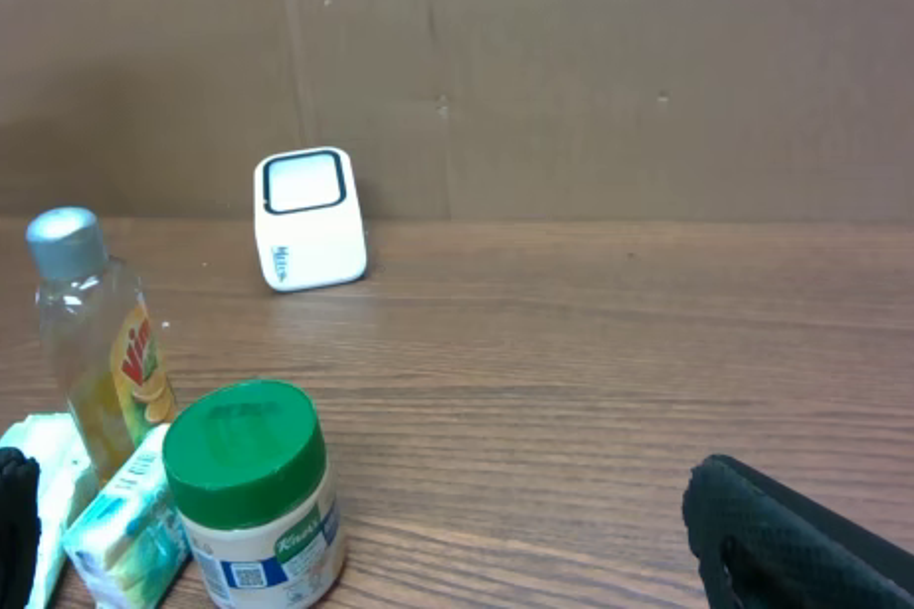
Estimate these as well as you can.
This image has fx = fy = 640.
Query: Can you confirm the yellow bottle @ (99, 345) lies to the right of the end effector?
Result: No.
Query: How far forward must the end effector still travel before its fingertips draw level with the jar @ (244, 443)?
Result: 134 millimeters.
Query: Where's the jar @ (244, 443) relative to the claw, left or right?
Result: Left.
Query: How much more forward travel do the fingers need to be level with the yellow bottle @ (99, 345)?
Result: 188 millimeters.
